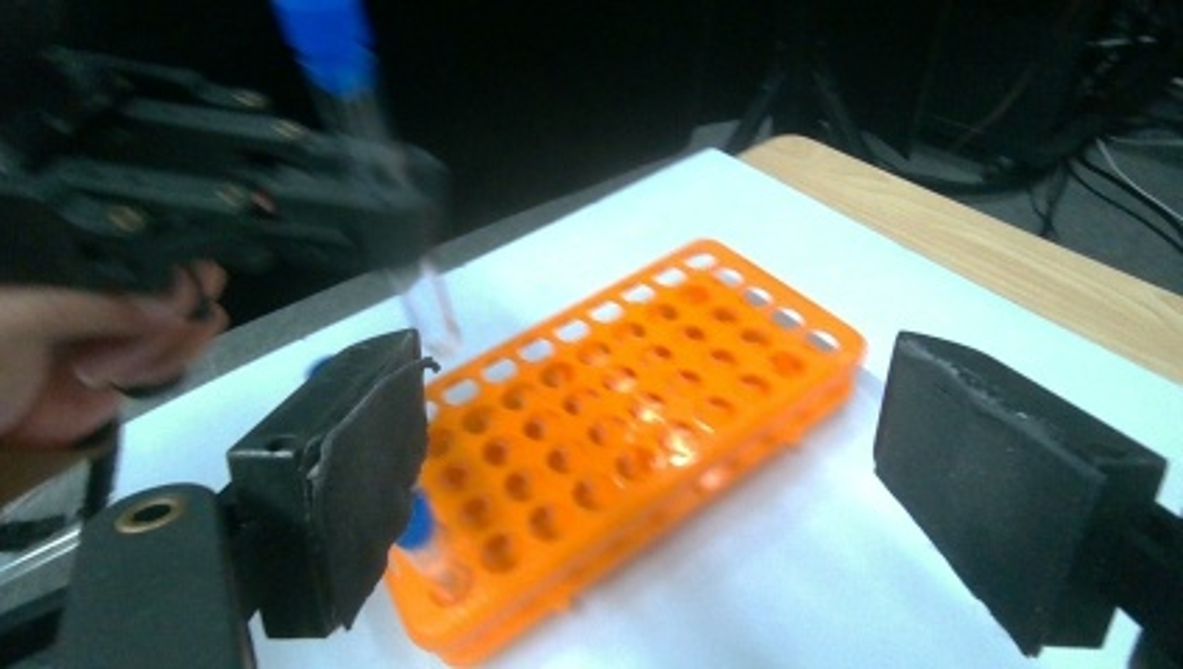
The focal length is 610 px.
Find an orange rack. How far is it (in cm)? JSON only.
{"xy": [606, 422], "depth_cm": 28.4}
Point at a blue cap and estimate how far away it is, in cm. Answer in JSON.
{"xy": [347, 40], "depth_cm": 13.1}
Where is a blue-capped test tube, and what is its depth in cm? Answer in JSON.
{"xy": [350, 104], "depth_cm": 14.3}
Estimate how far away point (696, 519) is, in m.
0.292
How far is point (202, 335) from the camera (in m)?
0.205
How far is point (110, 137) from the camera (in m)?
0.168
